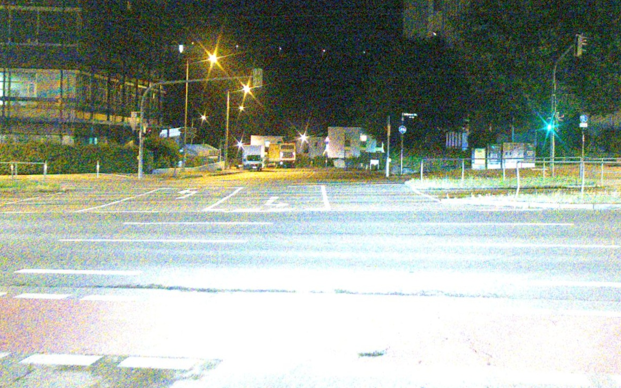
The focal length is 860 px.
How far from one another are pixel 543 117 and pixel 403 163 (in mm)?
12671

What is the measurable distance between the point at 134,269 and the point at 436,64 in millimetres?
45429

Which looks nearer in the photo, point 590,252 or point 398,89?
point 590,252

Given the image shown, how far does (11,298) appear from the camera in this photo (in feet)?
29.9

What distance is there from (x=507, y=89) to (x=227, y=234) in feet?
116

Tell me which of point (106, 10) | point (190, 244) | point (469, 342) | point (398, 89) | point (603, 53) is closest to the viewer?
point (469, 342)

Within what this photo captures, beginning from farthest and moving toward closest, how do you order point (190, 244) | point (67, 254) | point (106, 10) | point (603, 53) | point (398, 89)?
point (106, 10)
point (398, 89)
point (603, 53)
point (190, 244)
point (67, 254)

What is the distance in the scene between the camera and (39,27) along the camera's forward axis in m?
56.8

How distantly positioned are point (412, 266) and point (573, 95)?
163 feet

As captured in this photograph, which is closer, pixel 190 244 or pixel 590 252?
pixel 590 252

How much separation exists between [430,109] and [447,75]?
2702 millimetres

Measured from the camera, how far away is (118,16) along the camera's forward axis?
6461cm

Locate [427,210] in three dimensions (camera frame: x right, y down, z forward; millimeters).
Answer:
(2713, 360, 19935)

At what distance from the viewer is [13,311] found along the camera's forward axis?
8423 millimetres

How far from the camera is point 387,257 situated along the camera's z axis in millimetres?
12240

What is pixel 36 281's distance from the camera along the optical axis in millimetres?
10214

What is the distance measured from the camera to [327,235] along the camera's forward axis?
15096 millimetres

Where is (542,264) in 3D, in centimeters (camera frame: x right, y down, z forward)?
(310, 91, 1144)

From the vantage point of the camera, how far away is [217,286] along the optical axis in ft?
32.4

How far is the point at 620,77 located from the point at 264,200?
30969mm

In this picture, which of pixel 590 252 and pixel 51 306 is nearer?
pixel 51 306

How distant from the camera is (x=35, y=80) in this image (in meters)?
57.7

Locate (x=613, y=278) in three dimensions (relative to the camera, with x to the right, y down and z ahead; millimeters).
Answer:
(3730, 1000, 10449)
